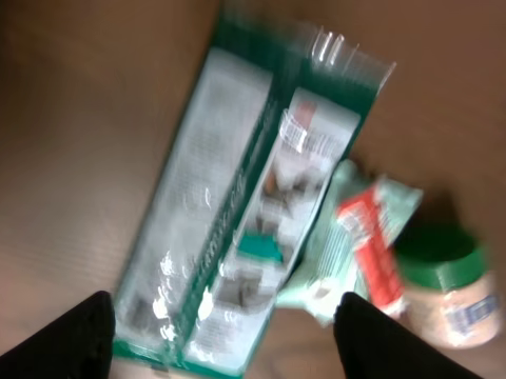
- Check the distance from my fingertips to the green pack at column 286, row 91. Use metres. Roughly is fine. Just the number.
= 0.21
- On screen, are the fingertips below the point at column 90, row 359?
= no
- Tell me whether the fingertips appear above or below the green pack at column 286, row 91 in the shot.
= below
